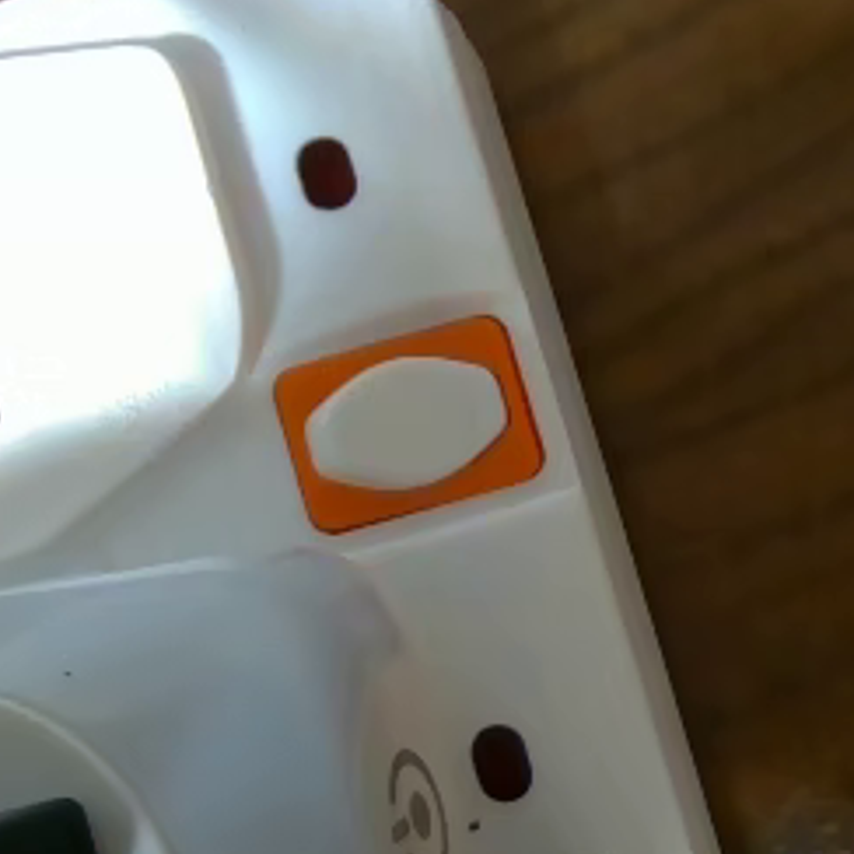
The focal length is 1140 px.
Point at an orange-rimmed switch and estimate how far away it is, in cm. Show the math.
Position in the image: (407, 414)
Endpoints: (291, 458), (523, 392)
Span in the image = √((523 − 291)² + (458 − 392)²) = 241 px
Actual span ≈ 2.2 cm
Depth = focal length × actual span / span in the image = 1140 × 2.2 / 241 = 10.4 cm
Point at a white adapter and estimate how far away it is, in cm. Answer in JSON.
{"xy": [180, 341], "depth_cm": 10.1}
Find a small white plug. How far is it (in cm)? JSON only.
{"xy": [1, 239], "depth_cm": 10.4}
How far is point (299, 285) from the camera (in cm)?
10.1
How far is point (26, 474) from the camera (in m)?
0.10
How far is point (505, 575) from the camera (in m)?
0.10
